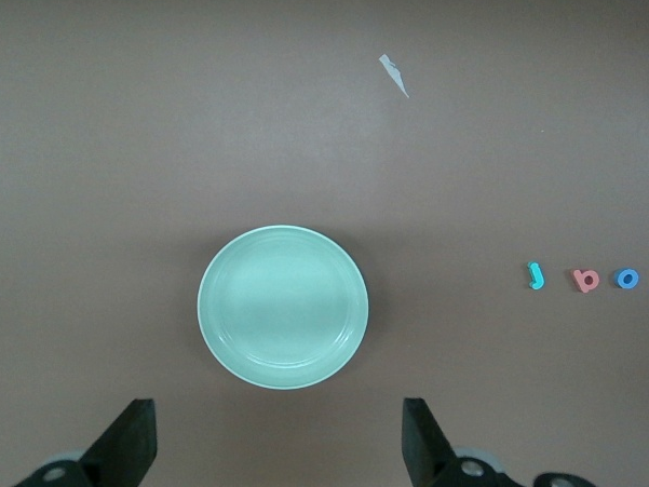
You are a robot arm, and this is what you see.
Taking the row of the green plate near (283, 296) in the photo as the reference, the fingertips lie below it.
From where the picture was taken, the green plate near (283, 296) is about 50.3 cm away.
